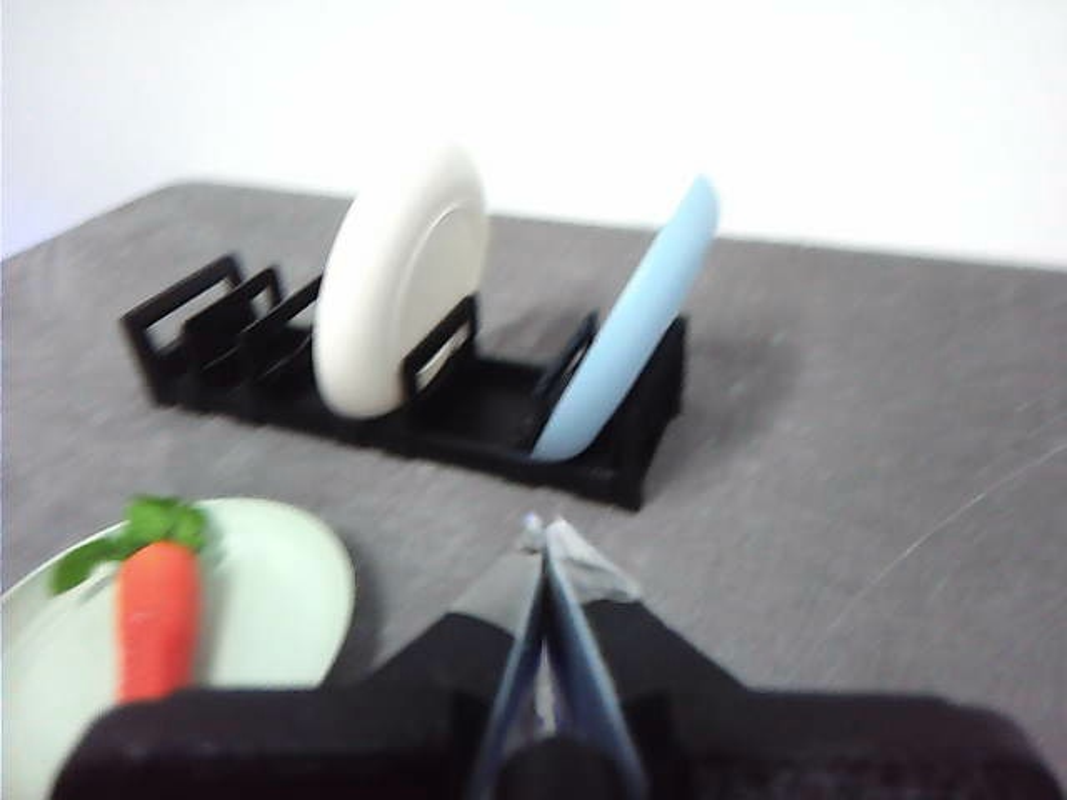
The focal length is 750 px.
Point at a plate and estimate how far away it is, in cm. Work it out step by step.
Pixel: (405, 259)
Edge pixels: (320, 388), (470, 162)
Size in the image = √((470 - 320)² + (388 - 162)²) = 271 px
Real size ≈ 17.0 cm
Distance = focal length × real size / size in the image = 750 × 17.0 / 271 = 47.0 cm
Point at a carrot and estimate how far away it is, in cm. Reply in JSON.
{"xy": [157, 587], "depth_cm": 39.4}
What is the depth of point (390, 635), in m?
0.406
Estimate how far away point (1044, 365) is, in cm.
56.9
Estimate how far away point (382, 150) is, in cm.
89.9
